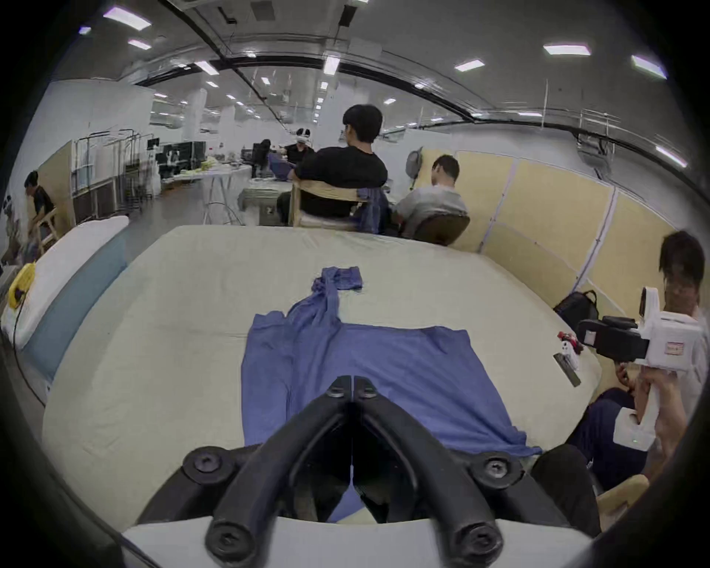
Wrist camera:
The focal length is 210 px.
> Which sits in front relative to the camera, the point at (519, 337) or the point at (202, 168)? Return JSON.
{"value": "point at (519, 337)"}
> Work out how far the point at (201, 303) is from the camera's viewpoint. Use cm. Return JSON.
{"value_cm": 43.8}
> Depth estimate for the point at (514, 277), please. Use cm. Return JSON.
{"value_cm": 111.0}
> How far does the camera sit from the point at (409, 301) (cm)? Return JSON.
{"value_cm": 63.9}
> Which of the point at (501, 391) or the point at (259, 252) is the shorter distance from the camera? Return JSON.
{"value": "point at (501, 391)"}
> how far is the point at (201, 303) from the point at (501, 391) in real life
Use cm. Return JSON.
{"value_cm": 77.3}
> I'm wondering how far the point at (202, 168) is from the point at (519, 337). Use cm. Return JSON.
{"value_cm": 203.6}
